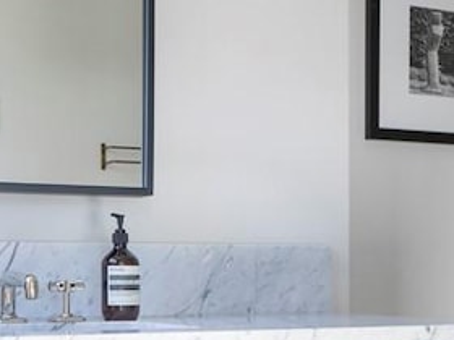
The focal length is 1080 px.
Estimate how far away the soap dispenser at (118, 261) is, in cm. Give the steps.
Opposite edges: (120, 213), (120, 322)
True size ~ 20.9 cm
Apparent size = 322 - 213 = 109 px
Distance from the camera = focal length * true size / apparent size = 1080 * 20.9 / 109 = 207.1 cm
